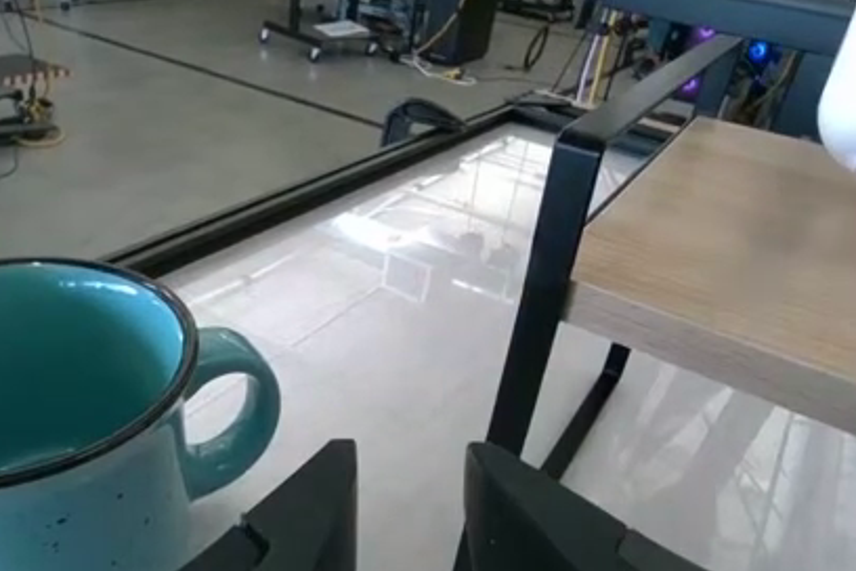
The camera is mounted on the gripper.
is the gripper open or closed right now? the gripper is open.
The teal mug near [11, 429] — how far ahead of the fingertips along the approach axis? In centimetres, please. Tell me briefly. 12.8cm more.
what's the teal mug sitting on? the shiny white tabletop
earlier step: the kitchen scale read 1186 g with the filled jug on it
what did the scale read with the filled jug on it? 1186 g
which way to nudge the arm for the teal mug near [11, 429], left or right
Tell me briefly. That's left.
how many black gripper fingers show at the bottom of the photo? there are two black gripper fingers.
